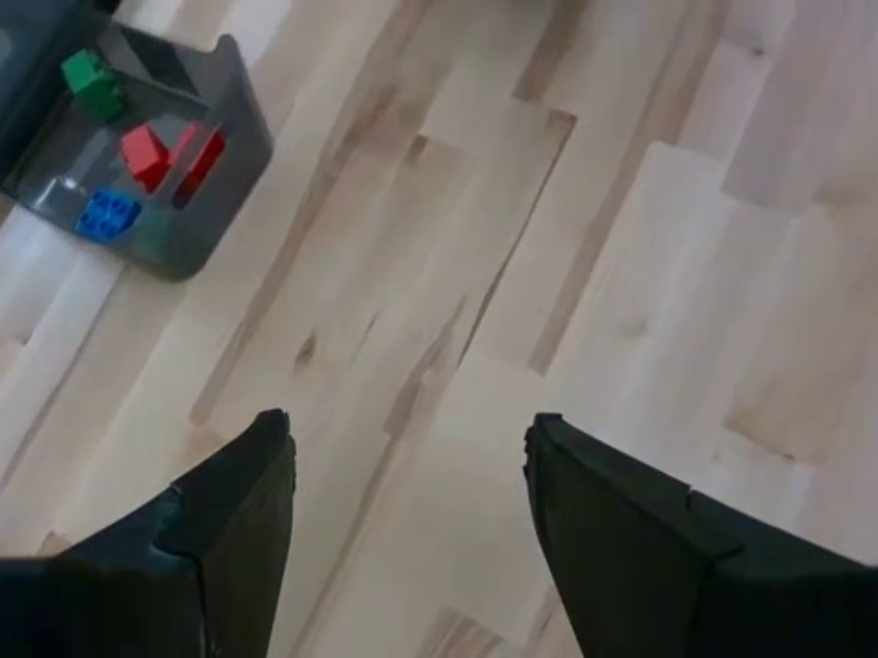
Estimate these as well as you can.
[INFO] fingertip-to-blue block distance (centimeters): 33.3
